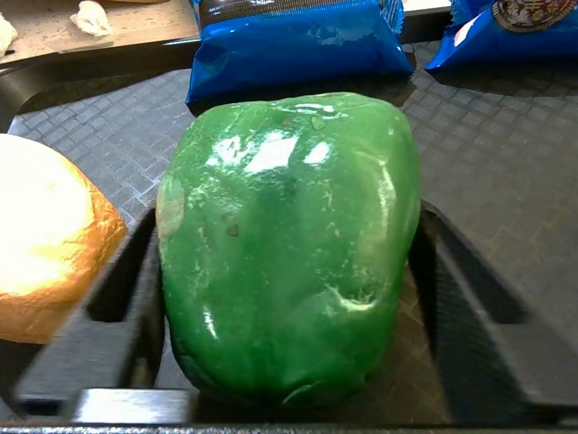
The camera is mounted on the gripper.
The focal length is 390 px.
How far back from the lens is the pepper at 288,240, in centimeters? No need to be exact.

Its depth is about 7 cm.

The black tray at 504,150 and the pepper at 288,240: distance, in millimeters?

Roughly 157 mm.

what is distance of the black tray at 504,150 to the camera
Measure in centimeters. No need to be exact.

Looks like 19 cm.

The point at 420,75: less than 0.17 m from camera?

no

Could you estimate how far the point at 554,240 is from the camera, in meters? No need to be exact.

That's 0.16 m.

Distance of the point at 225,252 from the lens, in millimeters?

That's 76 mm.

